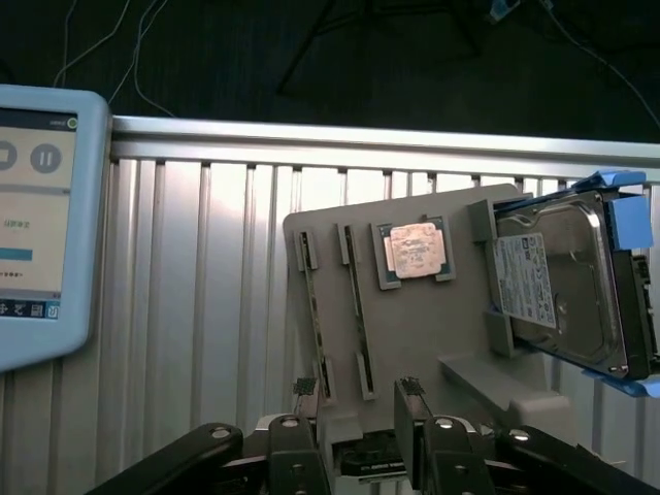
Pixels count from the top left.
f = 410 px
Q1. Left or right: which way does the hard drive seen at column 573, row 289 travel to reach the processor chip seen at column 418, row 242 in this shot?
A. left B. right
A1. A. left

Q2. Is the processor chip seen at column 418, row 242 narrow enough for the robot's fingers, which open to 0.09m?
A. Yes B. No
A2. A. Yes

